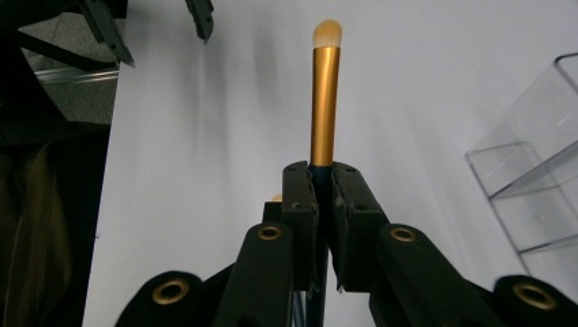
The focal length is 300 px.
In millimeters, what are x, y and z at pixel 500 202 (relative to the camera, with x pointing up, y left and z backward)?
(-29, -160, -221)

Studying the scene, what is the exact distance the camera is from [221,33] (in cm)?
33.4

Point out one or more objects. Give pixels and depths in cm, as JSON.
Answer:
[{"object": "gold-ferruled brush", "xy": [325, 102], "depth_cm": 9.0}]

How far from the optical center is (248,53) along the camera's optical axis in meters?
0.316

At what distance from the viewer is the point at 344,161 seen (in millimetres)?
248

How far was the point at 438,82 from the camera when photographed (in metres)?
0.283

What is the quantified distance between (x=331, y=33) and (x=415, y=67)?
0.242 meters

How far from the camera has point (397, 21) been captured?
0.326 metres

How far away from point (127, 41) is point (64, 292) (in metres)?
0.285

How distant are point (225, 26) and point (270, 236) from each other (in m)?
0.327

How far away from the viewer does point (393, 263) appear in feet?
0.197

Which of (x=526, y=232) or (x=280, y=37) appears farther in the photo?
(x=280, y=37)

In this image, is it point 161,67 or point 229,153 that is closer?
point 229,153

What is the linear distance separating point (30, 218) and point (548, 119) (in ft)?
1.509

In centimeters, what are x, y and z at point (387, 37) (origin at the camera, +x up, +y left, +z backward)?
(13.5, -10.6, -31.5)

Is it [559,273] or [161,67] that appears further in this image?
[161,67]

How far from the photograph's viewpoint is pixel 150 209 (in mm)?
239

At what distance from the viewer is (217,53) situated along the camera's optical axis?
0.319 m
